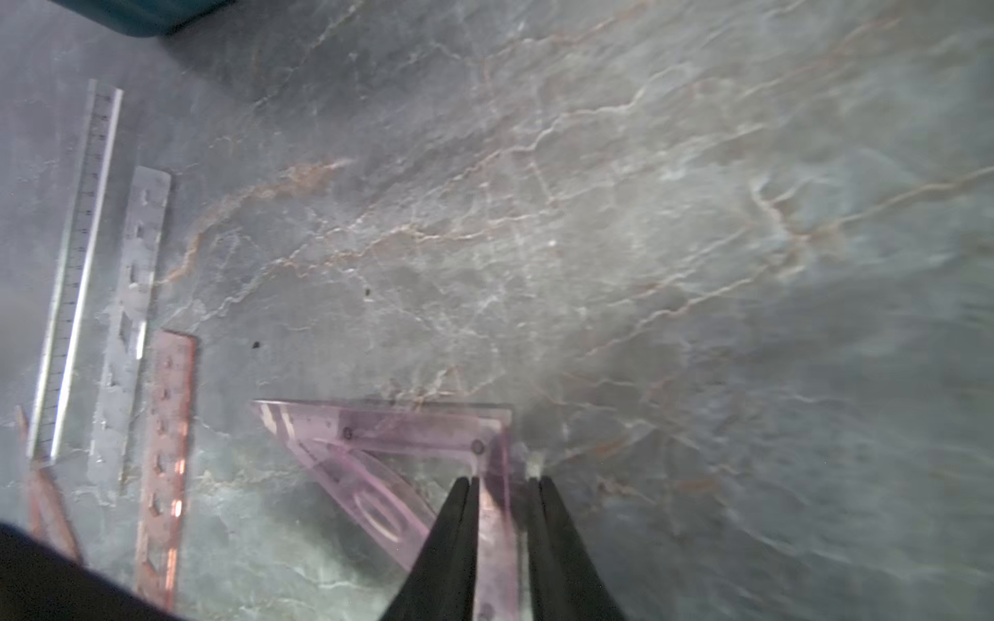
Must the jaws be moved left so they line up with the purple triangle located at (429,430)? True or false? True
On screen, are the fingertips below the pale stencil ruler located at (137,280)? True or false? True
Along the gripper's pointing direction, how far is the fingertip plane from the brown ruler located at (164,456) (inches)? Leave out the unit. 2.2
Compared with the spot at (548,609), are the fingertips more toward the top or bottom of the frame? Top
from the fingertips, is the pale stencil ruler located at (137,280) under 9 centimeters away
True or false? False
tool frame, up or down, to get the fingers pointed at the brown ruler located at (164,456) down
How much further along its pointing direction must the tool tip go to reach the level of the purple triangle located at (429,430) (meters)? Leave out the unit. 0.022
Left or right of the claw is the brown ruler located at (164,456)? left
